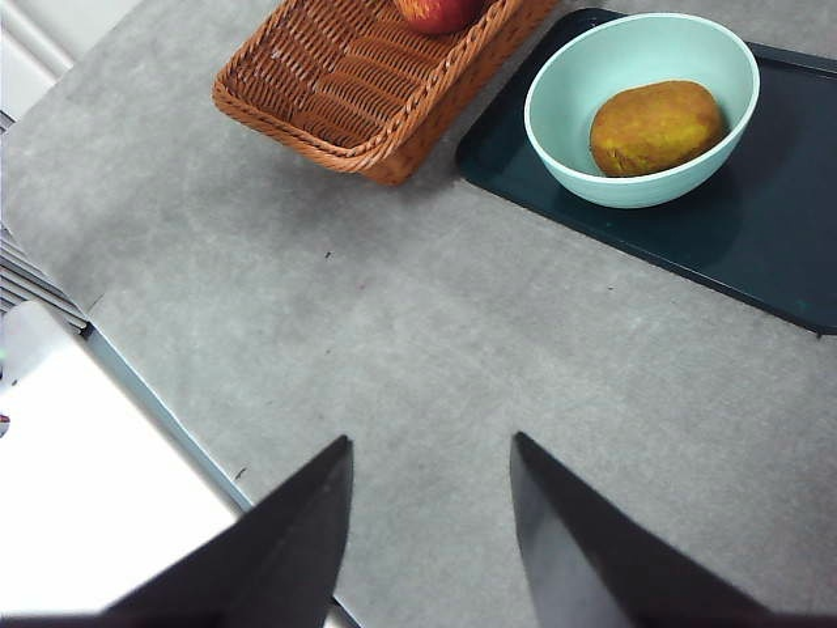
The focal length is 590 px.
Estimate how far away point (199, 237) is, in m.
0.475
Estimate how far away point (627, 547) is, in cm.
7.8
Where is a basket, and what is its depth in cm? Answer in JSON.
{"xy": [332, 77], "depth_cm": 49.3}
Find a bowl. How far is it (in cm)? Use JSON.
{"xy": [644, 49], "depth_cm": 35.5}
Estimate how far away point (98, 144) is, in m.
0.587
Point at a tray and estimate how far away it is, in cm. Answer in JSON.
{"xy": [751, 236], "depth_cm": 32.1}
